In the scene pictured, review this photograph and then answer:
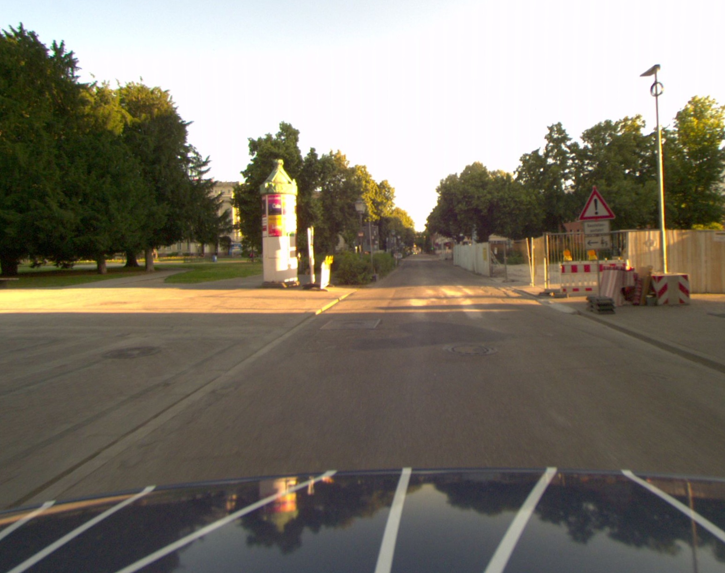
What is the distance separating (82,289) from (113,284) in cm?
240

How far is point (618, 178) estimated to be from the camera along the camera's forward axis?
4095cm

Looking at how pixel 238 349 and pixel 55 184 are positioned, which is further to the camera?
pixel 55 184

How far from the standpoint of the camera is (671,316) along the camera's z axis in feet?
30.7

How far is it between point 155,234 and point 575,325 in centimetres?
3264

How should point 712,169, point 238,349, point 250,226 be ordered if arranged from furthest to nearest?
point 712,169
point 250,226
point 238,349

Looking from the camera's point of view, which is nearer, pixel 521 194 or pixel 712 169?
pixel 521 194

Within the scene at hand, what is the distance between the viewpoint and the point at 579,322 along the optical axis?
972 centimetres

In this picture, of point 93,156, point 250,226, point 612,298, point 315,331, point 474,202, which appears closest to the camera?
point 315,331

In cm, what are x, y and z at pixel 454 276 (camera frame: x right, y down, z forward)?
(596, -66, 2656)

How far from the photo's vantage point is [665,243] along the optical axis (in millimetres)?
12214

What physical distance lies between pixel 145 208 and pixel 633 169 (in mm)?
54234

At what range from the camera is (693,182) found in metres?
53.5

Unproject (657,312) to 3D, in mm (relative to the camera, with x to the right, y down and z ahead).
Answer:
(7268, 644, 9838)

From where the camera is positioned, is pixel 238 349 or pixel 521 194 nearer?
pixel 238 349

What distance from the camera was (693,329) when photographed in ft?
25.4

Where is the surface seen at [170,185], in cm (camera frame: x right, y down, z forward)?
(-1349, -732, 3190)

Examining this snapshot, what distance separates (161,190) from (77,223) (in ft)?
35.4

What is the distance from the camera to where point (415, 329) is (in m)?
8.80

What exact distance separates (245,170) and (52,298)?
1578 inches

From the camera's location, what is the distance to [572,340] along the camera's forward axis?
7.67m

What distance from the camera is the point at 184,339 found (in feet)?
28.2

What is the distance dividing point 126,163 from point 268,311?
23.9m
